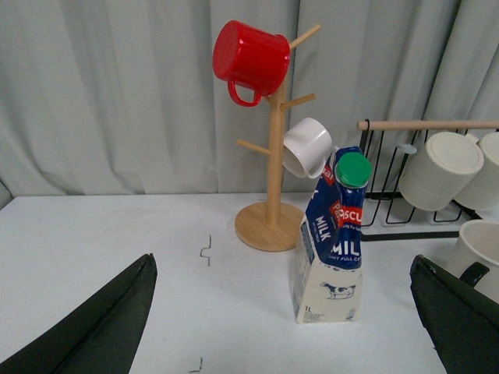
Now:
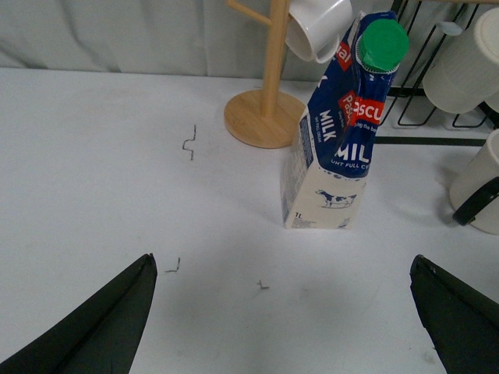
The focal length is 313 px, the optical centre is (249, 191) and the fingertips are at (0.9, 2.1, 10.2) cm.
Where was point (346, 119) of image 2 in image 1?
[337, 222]
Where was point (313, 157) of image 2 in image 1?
[314, 255]
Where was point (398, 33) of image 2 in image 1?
[362, 161]
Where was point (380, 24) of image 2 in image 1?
[349, 155]
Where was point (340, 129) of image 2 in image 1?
[333, 230]
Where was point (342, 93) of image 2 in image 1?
[332, 202]
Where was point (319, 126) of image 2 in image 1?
[316, 229]
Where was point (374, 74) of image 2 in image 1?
[351, 189]
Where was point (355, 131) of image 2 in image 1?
[344, 231]
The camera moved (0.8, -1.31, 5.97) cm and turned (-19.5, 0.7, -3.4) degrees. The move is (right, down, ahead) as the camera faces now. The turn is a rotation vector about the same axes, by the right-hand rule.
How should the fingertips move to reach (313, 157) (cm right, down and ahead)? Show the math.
In image 1: (314, 255)
Lens distortion: small
With the camera's turn undone = (314, 255) rotated by (19.5, -0.7, 3.4) degrees = (308, 151)
Disparity in y = 151 - 157 = -6 px, too small to triangulate
Depth by eye ~ 26.1 cm
Right of the camera = (x - centre x) * depth / focal length = (313 - 249) * 26.1 / 313 = 5.3 cm
Down from the camera = (y - centre y) * depth / focal length = (157 - 191) * 26.1 / 313 = -2.8 cm
Offset = (right, down, depth) - fingertips = (5.3, -2.8, 26.1) - (0.9, 2.1, 10.2) = (4.4, -4.9, 15.9) cm
Between the fingers? no
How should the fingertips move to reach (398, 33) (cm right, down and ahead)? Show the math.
In image 1: (362, 161)
Lens distortion: small
With the camera's turn undone = (362, 161) rotated by (19.5, -0.7, 3.4) degrees = (373, 53)
Disparity in x = 373 - 398 = -25 px
Pixels from centre = 373 - 249 = 124 px
Depth = (focal length * move right - pixels from centre * move ahead) / disparity = (313 * 0.8 - 124 * 5.97) / (-25) = (250.4 - 740.28) / (-25) = -489.88 / (-25) = 19.6 cm
Right of the camera ~ 9.4 cm
Down from the camera ~ -10.1 cm
Offset = (right, down, depth) - fingertips = (9.4, -10.1, 19.6) - (0.9, 2.1, 10.2) = (8.5, -12.2, 9.4) cm
Between the fingers? no
